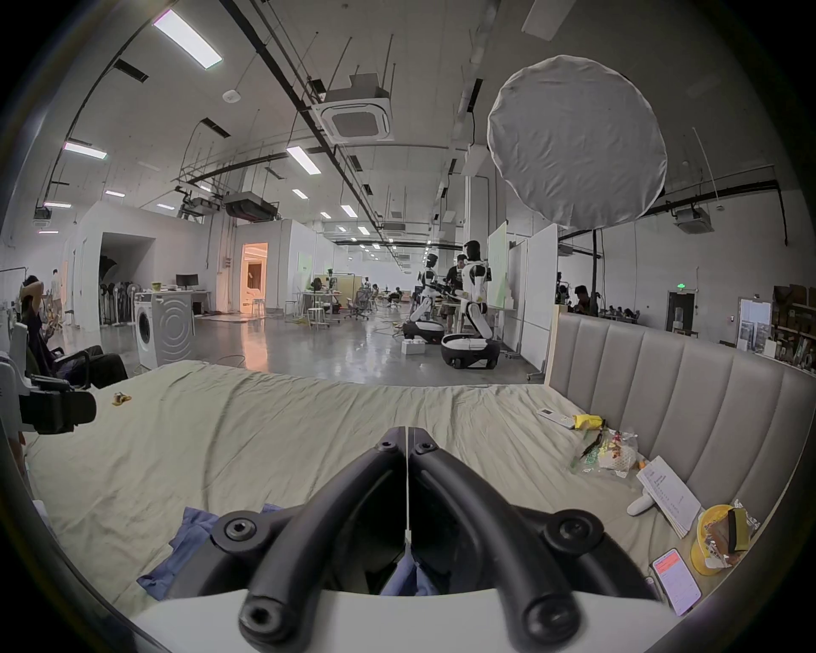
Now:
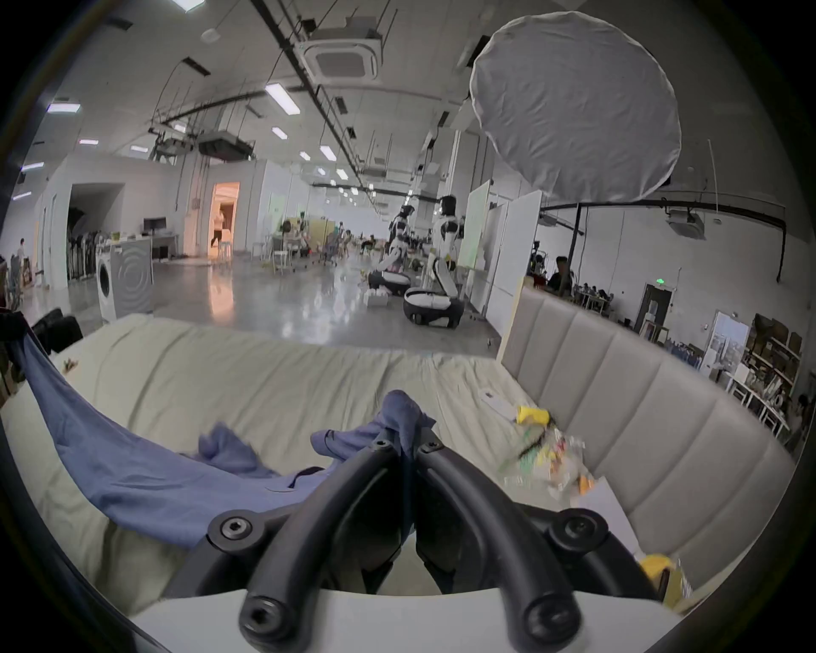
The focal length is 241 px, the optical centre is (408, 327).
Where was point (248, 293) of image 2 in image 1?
[284, 348]
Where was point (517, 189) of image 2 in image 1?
[531, 225]
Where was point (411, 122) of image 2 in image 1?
[422, 174]
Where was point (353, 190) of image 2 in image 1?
[375, 245]
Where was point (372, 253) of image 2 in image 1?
[399, 305]
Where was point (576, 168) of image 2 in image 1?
[587, 200]
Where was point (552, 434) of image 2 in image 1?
[608, 432]
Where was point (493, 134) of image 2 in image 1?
[513, 182]
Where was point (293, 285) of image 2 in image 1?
[327, 340]
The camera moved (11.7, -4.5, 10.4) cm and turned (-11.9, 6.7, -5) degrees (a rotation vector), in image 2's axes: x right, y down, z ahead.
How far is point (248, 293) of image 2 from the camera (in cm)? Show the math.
Same point in image 1: (284, 348)
Lens distortion: too large to triangulate
Depth by eye: about 309.7 cm
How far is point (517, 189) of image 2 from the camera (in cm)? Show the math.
Same point in image 1: (531, 225)
Lens distortion: too large to triangulate
Depth by eye: about 563.2 cm
